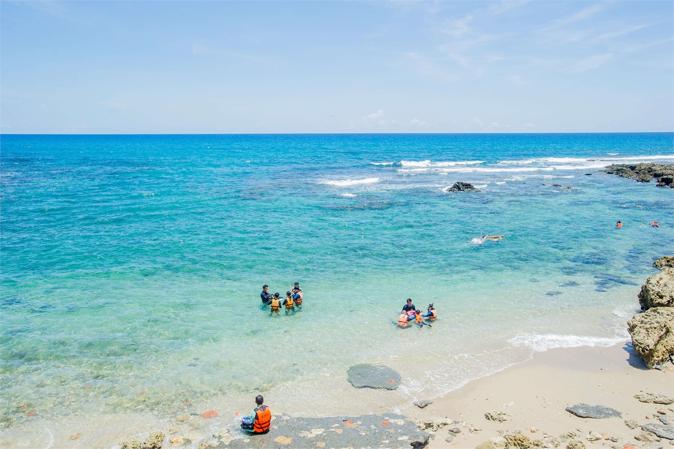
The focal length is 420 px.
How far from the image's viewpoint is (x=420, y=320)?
55.1 feet

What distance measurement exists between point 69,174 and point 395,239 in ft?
171

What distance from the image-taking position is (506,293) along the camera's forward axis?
19812mm

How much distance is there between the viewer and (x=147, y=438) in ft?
35.5

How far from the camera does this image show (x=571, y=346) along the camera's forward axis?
15078 millimetres

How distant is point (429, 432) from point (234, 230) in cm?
2226

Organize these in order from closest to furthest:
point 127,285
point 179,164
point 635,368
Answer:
point 635,368
point 127,285
point 179,164

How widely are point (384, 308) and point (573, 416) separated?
834cm

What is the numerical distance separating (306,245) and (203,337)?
11.7 meters

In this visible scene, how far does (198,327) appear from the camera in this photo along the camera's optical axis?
55.1ft

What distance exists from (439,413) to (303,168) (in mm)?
60064

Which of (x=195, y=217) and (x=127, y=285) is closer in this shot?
(x=127, y=285)

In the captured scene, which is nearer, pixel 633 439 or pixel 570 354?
pixel 633 439

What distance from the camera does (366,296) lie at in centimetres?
1955

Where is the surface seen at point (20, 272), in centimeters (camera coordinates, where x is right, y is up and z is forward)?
(-1665, -253, 2214)

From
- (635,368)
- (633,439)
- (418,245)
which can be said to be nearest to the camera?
(633,439)

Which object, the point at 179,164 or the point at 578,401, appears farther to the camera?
the point at 179,164

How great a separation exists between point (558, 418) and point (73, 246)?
89.2ft

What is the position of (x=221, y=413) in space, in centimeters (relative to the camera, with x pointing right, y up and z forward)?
(-324, -534, 1188)

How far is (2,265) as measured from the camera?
23.1m

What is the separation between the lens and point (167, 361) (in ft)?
47.5

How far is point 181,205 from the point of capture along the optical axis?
38.2 m

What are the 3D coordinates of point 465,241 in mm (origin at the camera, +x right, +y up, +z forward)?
(8545, -1105, 28078)
